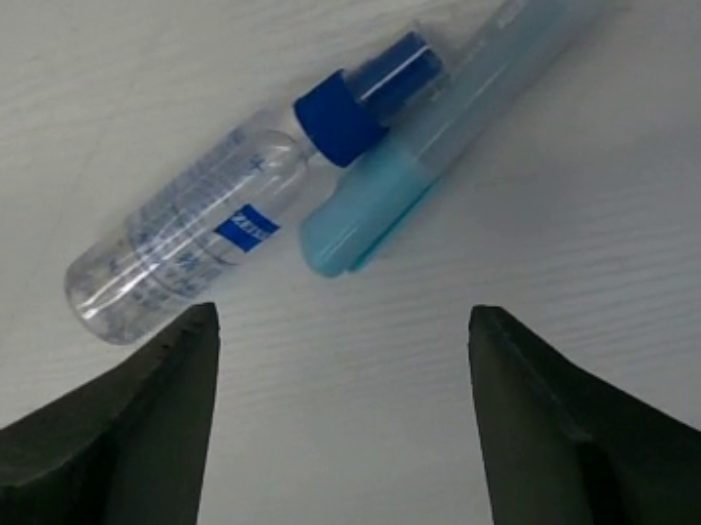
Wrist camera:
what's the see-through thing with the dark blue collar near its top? a small spray bottle
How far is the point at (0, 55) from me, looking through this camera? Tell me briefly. The point at (0, 55) lies at roughly 24.0 centimetres from the camera.
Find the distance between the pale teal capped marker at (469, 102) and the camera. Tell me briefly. The pale teal capped marker at (469, 102) is at a depth of 19.8 centimetres.
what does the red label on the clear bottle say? the label is actually blue, and it says zeiss.
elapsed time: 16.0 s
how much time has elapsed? 16.0 seconds
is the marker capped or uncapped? the end of the marker in view has its cap on.
